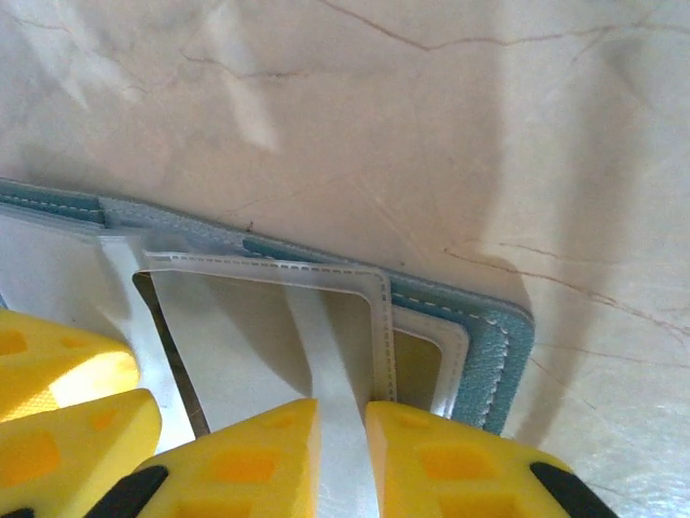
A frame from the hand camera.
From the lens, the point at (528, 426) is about 0.083 m away.
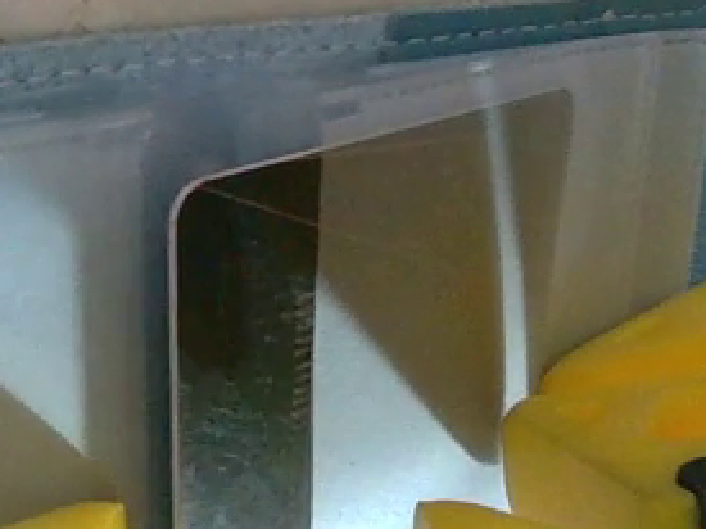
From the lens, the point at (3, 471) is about 0.094 m away.
